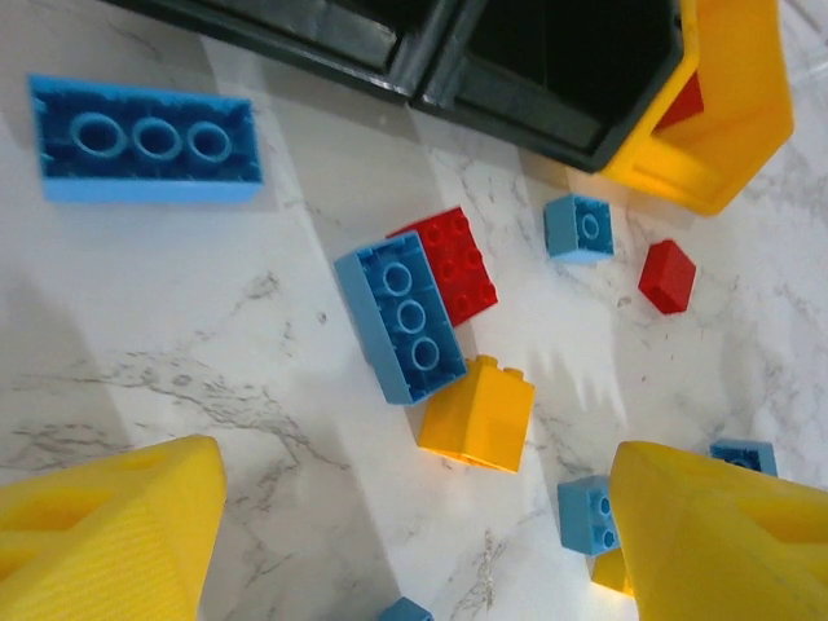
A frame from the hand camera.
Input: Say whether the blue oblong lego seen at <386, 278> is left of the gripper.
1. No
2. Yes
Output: 2.
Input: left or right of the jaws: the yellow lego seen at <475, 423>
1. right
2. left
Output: 1.
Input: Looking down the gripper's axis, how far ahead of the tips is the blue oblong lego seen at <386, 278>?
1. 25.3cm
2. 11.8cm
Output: 2.
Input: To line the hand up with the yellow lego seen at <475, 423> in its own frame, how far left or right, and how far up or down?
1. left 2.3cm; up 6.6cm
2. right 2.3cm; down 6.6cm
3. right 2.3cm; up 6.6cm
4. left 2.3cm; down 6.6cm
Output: 2.
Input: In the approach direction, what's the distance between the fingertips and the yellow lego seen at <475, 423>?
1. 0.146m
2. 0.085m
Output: 2.
